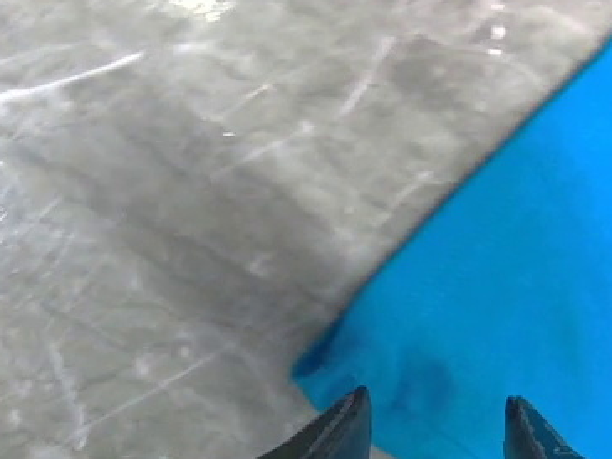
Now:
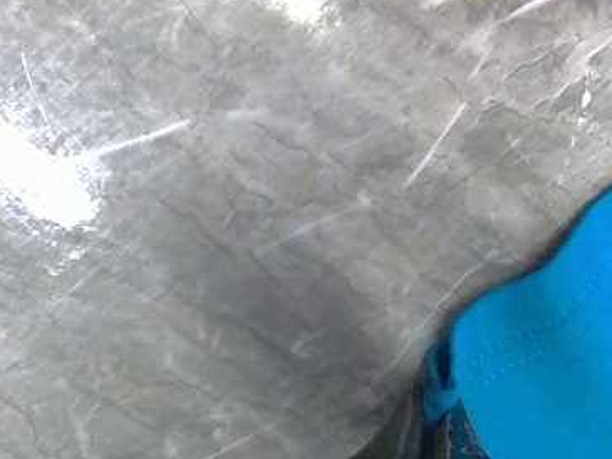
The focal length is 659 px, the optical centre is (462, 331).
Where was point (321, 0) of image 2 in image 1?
out of view
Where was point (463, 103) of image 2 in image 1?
[391, 36]
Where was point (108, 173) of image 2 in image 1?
[69, 103]
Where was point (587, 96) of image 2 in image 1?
[501, 29]
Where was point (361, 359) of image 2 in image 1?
[313, 277]
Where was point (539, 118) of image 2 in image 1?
[459, 49]
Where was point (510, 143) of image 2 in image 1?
[435, 73]
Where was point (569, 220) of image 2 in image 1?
[490, 145]
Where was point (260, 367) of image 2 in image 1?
[221, 287]
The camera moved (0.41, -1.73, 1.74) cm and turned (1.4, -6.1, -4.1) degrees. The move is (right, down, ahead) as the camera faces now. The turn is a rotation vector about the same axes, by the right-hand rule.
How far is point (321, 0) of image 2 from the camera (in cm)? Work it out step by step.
Same point in image 1: out of view, so can't triangulate
Depth ≈ 11.6 cm
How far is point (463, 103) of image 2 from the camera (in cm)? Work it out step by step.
Same point in image 1: (391, 36)
Lens distortion: small
Corrected for the turn = (391, 36) rotated by (-1.4, 6.1, 4.1) degrees = (482, 55)
Parallax in y = 55 − 103 = -48 px
Pixels from centre = 55 − 331 = -276 px
Depth = (focal length × move down − pixels from centre × move ahead) ÷ parallax = (659 × (-1.73) − (-276) × 1.74) ÷ (-48) = (-1140.07 − (-480.24)) ÷ (-48) = -659.83 ÷ (-48) = 13.7 cm
